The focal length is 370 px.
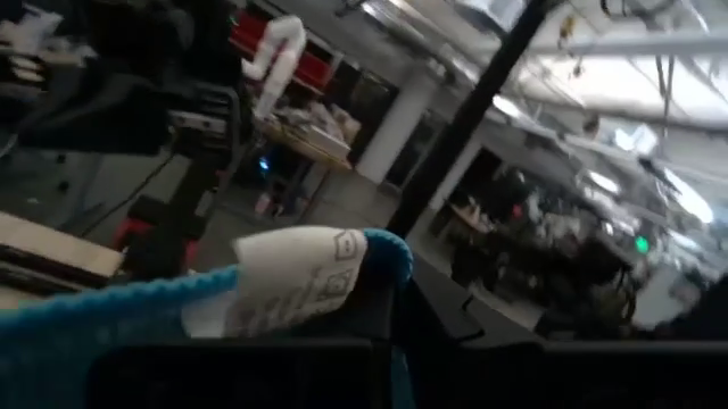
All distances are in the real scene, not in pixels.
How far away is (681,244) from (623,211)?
0.64 meters

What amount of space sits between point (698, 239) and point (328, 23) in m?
4.82

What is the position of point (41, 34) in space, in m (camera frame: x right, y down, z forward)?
(-1.735, -0.926, 1.948)

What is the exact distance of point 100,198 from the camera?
2399 millimetres

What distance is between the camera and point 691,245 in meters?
3.97

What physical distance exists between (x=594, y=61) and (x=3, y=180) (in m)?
4.67

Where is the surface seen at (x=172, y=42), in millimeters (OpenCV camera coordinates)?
(-151, -128, 283)

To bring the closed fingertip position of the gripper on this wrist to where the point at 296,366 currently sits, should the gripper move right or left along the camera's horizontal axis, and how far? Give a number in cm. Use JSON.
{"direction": "left", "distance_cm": 1.7}

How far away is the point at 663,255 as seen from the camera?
4085 mm

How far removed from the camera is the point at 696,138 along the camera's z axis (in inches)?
128.39

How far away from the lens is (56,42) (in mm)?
2087

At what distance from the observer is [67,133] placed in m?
0.23

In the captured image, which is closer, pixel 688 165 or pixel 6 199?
pixel 6 199

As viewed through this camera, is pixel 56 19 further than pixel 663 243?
No

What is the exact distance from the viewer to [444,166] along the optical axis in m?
0.67

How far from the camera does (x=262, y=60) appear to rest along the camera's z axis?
212.1 cm

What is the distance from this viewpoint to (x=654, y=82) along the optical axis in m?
3.16

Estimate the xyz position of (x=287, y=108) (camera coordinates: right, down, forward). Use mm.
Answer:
(-577, -724, 2672)

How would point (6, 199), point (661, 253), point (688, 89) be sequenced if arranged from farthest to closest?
1. point (661, 253)
2. point (688, 89)
3. point (6, 199)

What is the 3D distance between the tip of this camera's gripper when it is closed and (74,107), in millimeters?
265

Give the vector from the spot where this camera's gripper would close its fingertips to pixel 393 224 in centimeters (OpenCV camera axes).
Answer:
(3.9, 1.2, 58.8)

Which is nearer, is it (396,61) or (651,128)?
(651,128)

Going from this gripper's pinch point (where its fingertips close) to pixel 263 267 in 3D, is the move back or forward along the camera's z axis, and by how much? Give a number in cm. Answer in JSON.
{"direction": "back", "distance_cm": 3.4}

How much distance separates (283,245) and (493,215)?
508.0 centimetres

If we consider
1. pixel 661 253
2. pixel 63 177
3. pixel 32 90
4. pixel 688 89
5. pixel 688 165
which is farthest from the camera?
pixel 661 253

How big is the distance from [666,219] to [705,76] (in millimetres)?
1950

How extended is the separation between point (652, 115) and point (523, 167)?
1617 millimetres
